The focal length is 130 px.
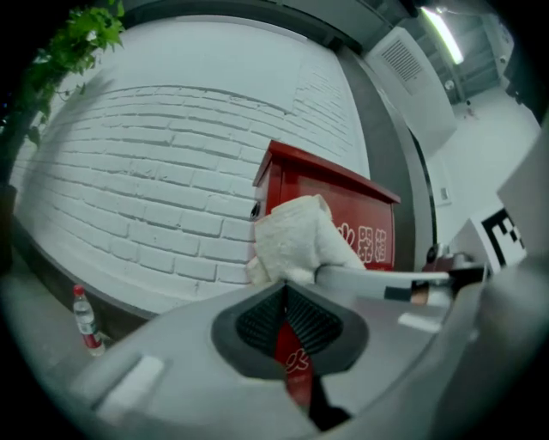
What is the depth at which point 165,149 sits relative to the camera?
312 millimetres

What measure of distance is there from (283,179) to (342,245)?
117 mm

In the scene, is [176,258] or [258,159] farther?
[258,159]

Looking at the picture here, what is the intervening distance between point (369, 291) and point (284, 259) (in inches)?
2.77

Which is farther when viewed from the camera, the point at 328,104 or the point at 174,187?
the point at 328,104

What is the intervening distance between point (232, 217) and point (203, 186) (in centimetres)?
12.8

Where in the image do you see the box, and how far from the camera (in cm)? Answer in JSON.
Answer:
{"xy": [347, 211], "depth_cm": 20.9}

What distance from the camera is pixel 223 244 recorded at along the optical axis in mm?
353

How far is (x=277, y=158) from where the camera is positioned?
179 mm

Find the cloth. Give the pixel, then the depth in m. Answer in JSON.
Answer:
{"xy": [292, 241], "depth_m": 0.110}

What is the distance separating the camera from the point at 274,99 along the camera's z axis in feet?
1.535

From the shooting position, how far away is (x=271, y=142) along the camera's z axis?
16.0 cm

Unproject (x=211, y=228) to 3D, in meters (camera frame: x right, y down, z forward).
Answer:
(-0.193, 0.028, 0.346)

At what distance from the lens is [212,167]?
36.3 centimetres

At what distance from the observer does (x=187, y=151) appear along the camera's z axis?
0.337 metres

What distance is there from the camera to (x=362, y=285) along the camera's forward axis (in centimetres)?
7.5

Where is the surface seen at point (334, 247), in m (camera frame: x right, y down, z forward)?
(0.049, 0.026, 0.109)

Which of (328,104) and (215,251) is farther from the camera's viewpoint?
(328,104)

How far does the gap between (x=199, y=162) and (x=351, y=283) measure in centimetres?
45.9

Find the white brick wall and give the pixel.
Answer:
[153, 188]
